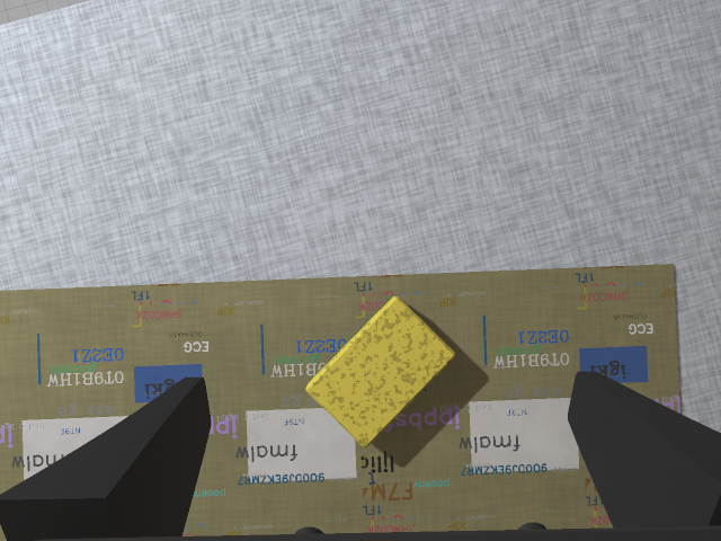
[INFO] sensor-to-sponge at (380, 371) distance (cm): 35.9
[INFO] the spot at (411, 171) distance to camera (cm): 38.7
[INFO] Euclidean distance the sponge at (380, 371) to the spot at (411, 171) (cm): 16.0
